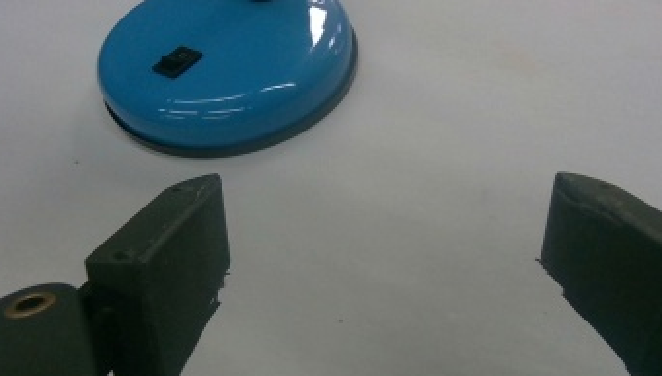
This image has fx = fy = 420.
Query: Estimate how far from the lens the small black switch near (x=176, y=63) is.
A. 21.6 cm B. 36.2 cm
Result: A.
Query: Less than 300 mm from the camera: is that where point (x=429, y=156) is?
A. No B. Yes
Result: B.
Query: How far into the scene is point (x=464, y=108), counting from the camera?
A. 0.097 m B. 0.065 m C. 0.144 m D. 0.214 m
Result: D.
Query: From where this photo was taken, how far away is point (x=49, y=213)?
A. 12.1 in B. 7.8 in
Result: B.
